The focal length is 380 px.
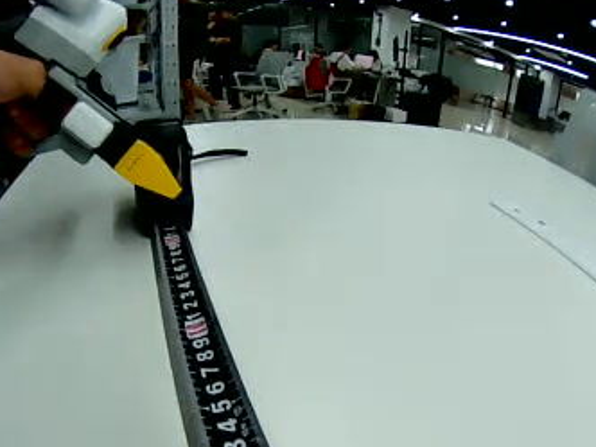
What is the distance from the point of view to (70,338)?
6.96 inches

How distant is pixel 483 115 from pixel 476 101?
0.37 meters

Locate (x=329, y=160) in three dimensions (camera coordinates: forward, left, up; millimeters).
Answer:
(497, -41, 84)

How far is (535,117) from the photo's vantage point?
5.22 meters

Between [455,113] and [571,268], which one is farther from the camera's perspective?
[455,113]

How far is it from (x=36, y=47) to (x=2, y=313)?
0.630ft

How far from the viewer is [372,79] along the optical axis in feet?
15.74

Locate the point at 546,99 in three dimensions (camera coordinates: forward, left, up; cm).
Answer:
(505.6, -402.1, 229.9)

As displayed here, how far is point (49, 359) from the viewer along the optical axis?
16.1 cm

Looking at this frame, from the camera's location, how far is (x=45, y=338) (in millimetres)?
175

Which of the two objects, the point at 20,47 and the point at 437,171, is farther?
the point at 437,171

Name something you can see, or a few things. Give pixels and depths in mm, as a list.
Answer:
- blade (205,354): 159 mm

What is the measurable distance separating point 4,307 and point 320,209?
0.27m

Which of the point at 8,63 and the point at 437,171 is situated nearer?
the point at 8,63

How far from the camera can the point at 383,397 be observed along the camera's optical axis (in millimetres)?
161

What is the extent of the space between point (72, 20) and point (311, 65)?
16.775 ft

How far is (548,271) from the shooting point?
0.30m

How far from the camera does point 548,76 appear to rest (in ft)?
16.34
